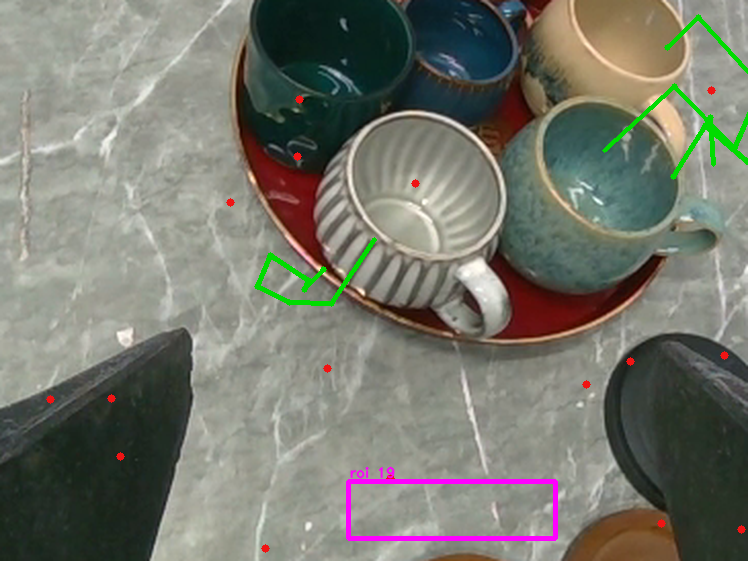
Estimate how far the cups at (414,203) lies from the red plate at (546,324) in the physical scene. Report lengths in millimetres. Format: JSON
{"answer_mm": 106}
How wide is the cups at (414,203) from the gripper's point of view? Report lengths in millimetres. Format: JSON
{"answer_mm": 98}
